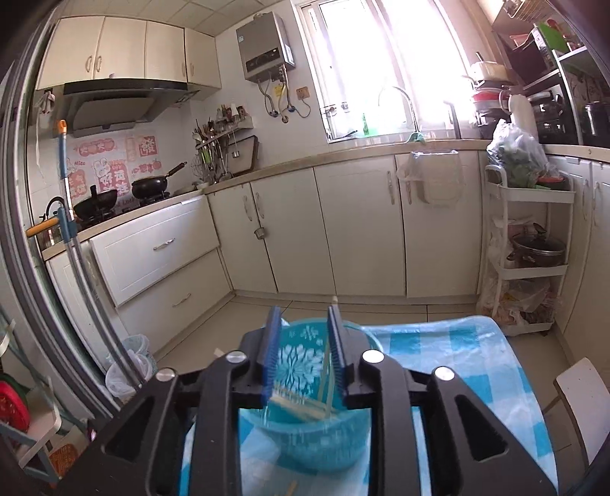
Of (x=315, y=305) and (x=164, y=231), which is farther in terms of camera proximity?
(x=315, y=305)

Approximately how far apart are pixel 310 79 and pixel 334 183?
0.952m

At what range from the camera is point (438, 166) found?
0.680 meters

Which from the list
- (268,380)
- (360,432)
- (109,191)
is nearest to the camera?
(268,380)

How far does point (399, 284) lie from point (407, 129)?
3.201 ft

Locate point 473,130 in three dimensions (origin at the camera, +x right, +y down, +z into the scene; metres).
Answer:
(1.050, -0.777, 1.020)

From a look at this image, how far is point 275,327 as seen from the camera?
0.099 meters

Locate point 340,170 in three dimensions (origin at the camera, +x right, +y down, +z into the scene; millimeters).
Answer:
(155, -372, 970)

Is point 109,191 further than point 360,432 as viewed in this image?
Yes

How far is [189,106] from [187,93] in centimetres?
43.2

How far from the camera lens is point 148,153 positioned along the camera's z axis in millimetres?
1412

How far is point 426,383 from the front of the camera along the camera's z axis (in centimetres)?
6.4

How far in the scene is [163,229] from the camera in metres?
1.043

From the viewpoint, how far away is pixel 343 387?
2.70 inches

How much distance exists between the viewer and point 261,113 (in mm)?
1507

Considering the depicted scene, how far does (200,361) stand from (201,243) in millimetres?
670

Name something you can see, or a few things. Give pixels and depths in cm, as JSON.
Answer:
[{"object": "teal basket", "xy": [305, 431], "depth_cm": 12.6}]

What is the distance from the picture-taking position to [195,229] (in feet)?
4.076
